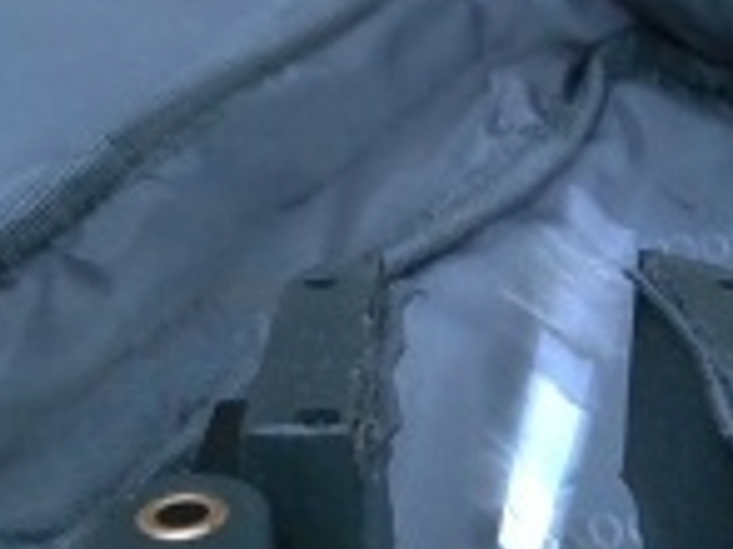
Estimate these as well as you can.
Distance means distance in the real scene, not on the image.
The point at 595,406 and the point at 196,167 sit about 71 mm from each other.
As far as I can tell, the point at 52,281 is 144 mm from the camera.
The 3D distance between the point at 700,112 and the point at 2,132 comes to 122 mm.
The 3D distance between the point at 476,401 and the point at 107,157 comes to 65 mm.
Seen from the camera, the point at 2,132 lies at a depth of 155 mm.
